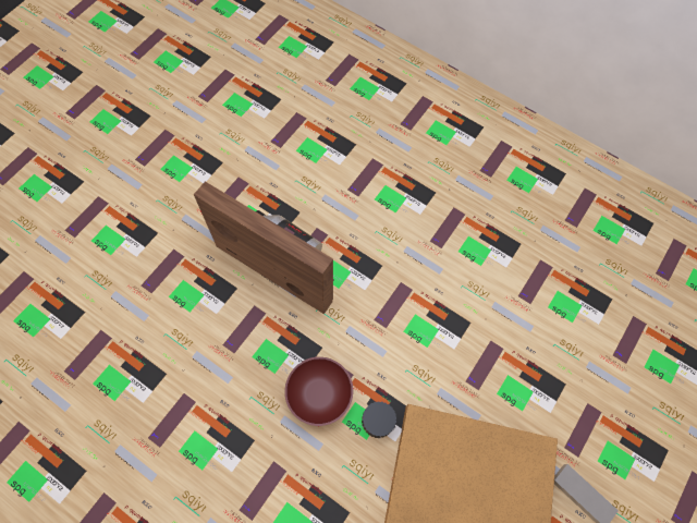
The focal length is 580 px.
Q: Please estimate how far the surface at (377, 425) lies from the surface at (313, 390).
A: 4 inches
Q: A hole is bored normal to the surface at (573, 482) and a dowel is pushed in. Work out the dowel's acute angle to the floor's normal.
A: 0°
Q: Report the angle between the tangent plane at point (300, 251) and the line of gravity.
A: 89°
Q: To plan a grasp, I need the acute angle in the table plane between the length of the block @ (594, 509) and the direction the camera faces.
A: 49°
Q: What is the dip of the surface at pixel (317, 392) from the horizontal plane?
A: 0°
